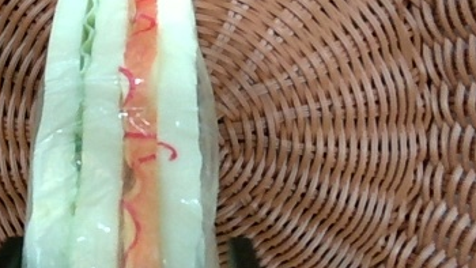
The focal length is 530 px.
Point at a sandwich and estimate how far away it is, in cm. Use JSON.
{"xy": [128, 193], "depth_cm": 14.5}
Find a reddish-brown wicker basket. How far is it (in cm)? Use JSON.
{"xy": [385, 30], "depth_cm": 21.9}
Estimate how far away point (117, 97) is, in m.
0.161
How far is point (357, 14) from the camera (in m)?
0.217
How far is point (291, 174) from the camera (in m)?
0.232
